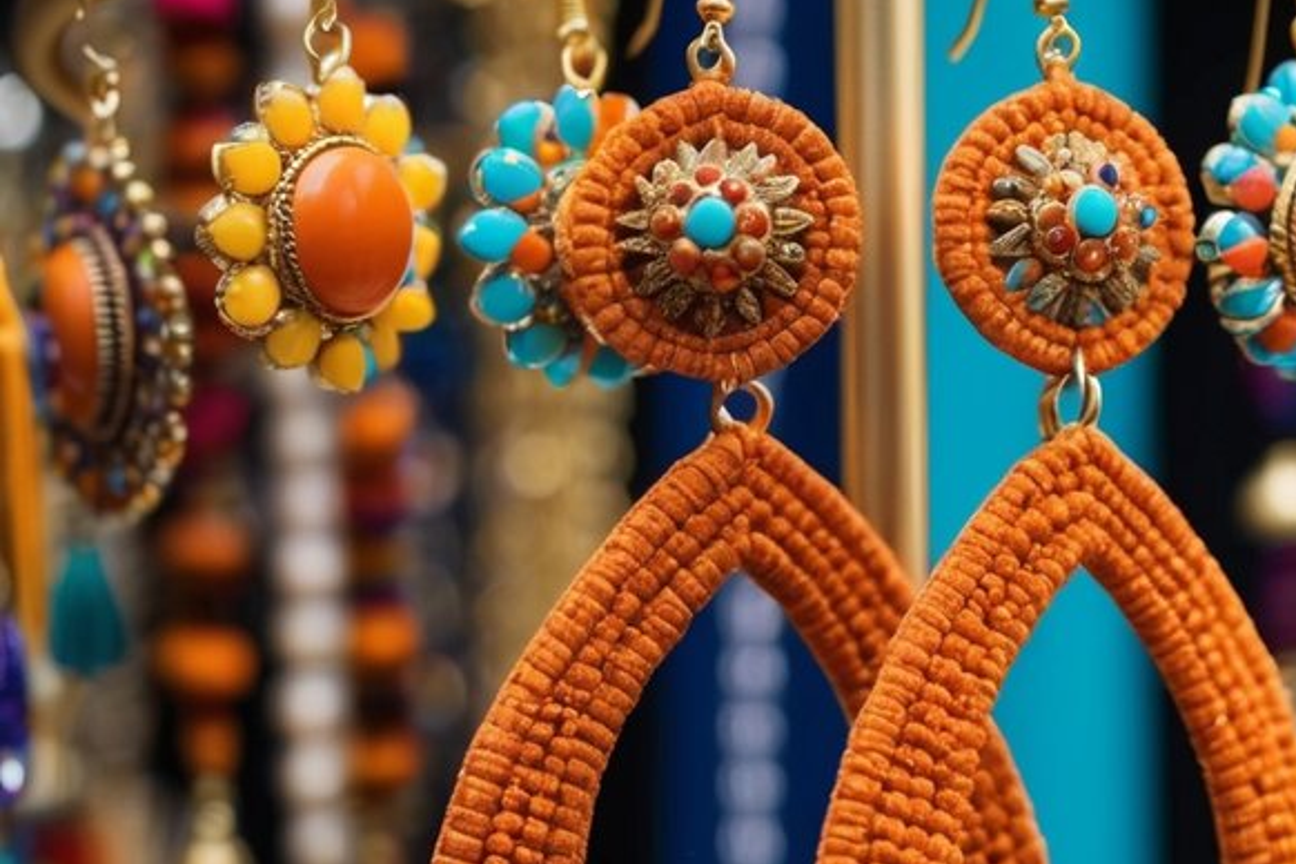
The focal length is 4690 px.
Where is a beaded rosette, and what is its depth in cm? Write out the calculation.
Pixel: (112, 332)
Edges: (99, 119), (125, 517)
Size in the image = √((125 − 99)² + (517 − 119)²) = 399 px
Actual size ≈ 2.7 cm
Distance = focal length × actual size / size in the image = 4690 × 2.7 / 399 = 31.7 cm
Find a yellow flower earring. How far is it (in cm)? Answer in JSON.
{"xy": [324, 201], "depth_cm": 28.7}
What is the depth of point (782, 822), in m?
0.515
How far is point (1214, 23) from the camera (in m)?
0.521
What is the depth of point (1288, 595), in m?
0.520
